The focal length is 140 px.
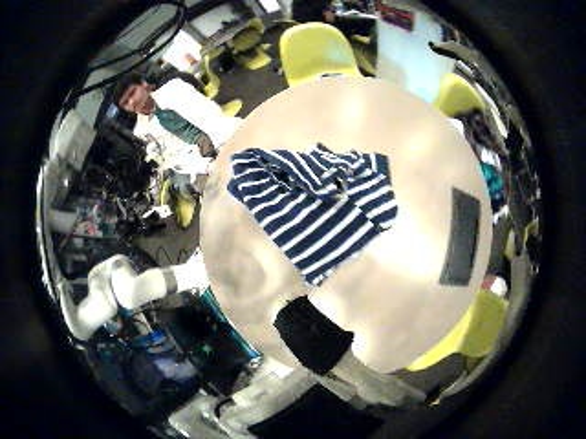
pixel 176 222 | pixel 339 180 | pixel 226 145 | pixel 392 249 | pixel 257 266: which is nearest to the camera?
pixel 339 180

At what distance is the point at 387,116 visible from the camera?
0.255 meters

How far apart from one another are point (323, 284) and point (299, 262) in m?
0.090

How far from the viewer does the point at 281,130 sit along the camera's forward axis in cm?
34.2

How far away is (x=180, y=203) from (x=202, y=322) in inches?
57.79

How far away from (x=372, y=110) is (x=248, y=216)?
433 mm

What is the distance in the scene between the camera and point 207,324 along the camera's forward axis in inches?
16.16

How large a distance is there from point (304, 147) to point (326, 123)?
89 millimetres

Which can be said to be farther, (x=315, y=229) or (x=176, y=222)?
(x=176, y=222)

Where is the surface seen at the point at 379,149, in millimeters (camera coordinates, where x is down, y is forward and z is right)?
(-153, 259, 209)

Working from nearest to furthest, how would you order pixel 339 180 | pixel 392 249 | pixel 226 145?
pixel 339 180 < pixel 392 249 < pixel 226 145

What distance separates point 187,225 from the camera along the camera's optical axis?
58.67 inches

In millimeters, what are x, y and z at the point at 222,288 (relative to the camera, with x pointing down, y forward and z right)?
(208, 347, -189)

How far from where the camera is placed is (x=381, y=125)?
0.259m

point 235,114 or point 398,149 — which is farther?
point 235,114

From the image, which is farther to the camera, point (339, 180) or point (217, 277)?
point (217, 277)

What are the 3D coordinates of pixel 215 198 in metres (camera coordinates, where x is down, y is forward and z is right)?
(-0.053, 0.387, -0.221)

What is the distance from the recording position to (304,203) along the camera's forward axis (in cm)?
24.2

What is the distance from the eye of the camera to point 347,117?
28.9cm

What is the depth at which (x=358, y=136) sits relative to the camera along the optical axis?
0.277 meters

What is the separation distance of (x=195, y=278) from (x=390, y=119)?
2.505 ft

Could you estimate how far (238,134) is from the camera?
391mm

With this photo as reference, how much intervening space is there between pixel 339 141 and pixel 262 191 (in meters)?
0.214
